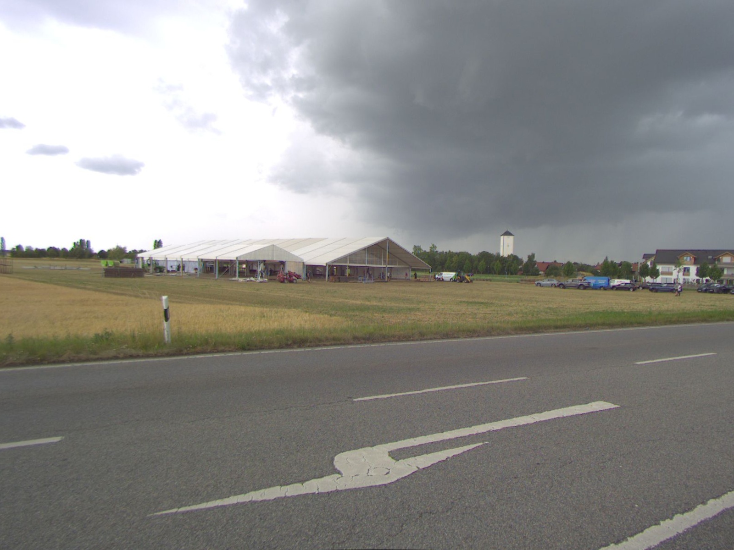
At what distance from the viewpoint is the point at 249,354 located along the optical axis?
821 cm

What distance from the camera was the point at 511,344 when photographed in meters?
10.1

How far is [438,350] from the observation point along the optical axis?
29.2ft

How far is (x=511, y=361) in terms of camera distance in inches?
317

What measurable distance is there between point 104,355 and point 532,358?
757 cm

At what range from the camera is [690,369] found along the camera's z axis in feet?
24.2

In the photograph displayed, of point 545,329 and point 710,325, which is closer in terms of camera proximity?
point 545,329

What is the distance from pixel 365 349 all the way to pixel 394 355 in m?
0.78

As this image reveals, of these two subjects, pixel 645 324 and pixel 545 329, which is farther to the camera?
pixel 645 324

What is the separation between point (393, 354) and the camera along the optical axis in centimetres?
846

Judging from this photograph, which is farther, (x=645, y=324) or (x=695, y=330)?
(x=645, y=324)

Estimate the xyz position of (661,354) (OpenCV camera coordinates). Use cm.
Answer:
(599, 155, 896)

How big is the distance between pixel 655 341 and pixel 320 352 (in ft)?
27.2

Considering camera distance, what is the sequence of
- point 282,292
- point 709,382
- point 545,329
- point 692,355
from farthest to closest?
point 282,292 > point 545,329 > point 692,355 > point 709,382

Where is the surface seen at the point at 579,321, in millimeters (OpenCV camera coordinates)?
(7081, 1489, 14812)

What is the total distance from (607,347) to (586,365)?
7.89ft

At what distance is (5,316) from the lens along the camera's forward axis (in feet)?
43.3

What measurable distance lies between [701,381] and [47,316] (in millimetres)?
15825

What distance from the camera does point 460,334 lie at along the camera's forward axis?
37.6ft

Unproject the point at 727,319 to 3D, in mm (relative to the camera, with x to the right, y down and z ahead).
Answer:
(14274, 1704, 17387)

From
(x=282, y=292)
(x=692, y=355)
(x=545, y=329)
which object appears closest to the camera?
(x=692, y=355)

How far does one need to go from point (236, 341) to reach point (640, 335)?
409 inches

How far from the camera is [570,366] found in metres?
7.60
